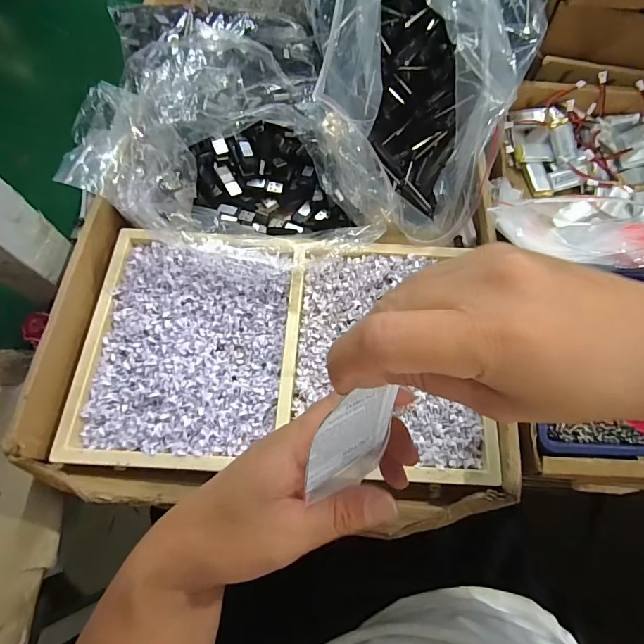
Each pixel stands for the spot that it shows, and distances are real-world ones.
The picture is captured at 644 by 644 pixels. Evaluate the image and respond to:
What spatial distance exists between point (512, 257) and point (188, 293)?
11.08 inches

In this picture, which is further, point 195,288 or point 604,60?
point 604,60

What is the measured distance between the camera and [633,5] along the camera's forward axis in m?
0.367

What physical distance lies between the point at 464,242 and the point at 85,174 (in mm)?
344

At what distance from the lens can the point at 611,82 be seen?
16.13 inches

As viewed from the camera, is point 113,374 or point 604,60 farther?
point 604,60

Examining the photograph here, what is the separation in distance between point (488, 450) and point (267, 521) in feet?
0.616

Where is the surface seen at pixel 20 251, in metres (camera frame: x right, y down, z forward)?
(-0.213, -0.051, 0.303)

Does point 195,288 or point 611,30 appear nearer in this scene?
point 195,288

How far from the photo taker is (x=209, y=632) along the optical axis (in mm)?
243

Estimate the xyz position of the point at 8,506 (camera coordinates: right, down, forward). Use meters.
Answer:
(-0.234, 0.137, 0.335)

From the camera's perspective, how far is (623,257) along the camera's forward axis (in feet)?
1.006

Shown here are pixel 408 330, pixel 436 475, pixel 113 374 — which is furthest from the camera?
pixel 113 374

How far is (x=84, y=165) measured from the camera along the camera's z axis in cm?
34.8

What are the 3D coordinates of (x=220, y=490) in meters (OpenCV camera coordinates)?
(-0.049, 0.080, 0.210)

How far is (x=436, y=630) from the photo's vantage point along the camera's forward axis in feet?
1.073

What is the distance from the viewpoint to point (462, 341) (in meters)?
0.124

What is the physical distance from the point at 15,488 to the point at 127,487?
0.103 meters

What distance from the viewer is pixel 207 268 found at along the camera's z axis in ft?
1.183

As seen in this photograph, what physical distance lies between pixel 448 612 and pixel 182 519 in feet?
0.831

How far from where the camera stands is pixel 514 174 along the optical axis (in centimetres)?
41.7

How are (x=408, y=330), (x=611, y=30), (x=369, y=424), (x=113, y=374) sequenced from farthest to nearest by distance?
(x=611, y=30), (x=113, y=374), (x=369, y=424), (x=408, y=330)
